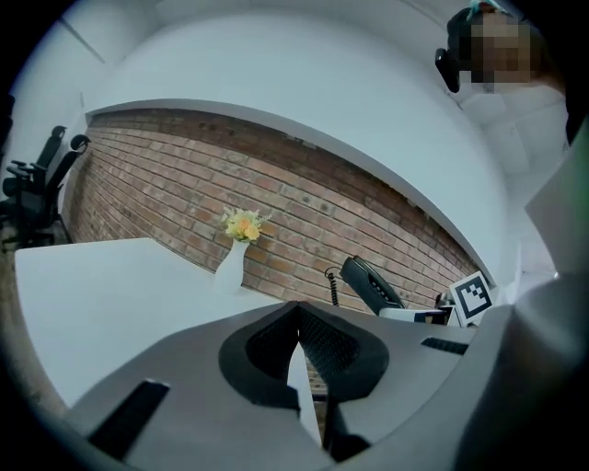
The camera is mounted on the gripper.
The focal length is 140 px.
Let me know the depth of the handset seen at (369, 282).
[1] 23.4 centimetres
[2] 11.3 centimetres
[1]
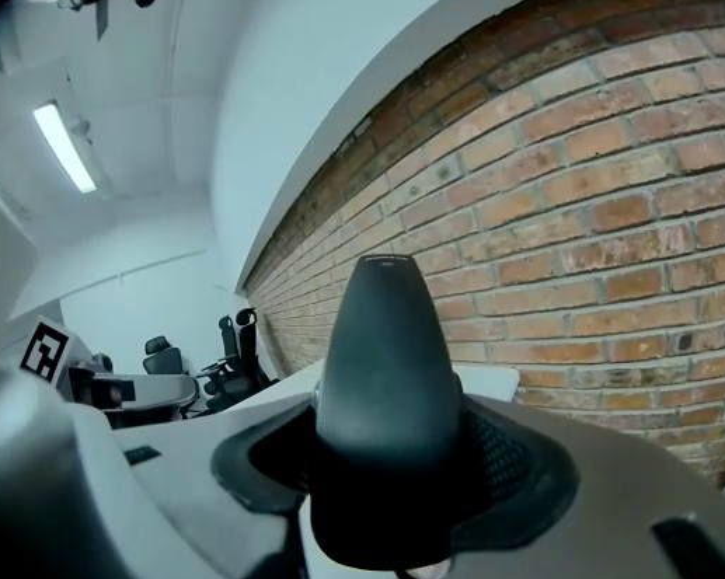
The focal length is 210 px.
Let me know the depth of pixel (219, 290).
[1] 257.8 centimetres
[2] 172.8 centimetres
[1]
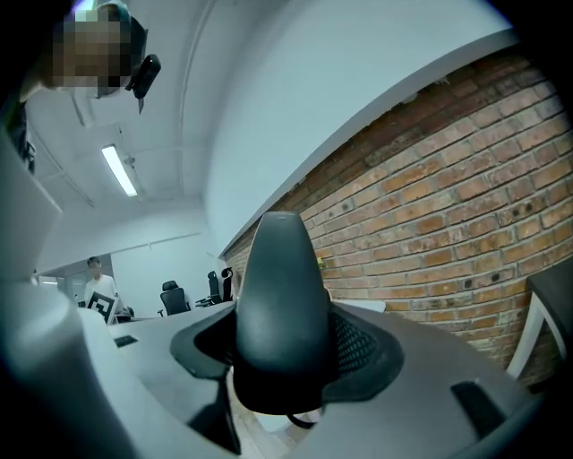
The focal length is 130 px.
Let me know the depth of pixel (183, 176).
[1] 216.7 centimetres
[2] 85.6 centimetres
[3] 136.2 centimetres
[1]
